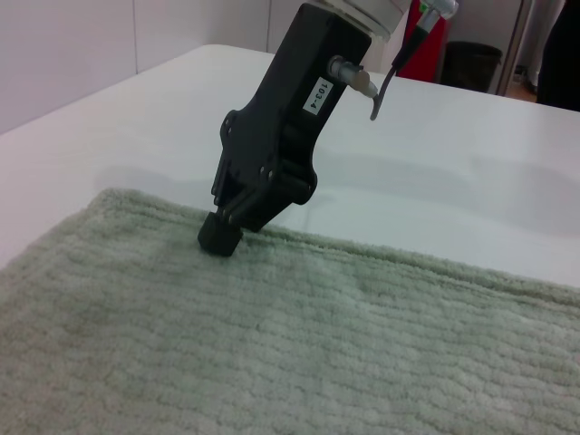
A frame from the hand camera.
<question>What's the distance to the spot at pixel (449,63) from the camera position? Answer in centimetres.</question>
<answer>roughly 260.1 centimetres</answer>
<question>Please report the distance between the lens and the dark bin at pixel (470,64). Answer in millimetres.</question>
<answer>roughly 2541 millimetres</answer>
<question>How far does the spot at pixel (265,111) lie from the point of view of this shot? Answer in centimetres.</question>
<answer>roughly 27.4 centimetres</answer>
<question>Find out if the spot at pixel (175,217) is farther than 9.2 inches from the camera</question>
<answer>yes</answer>
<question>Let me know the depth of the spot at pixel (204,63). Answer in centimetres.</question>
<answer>roughly 64.9 centimetres</answer>
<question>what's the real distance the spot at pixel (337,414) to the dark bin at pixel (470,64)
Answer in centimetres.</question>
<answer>roughly 258.1 centimetres</answer>
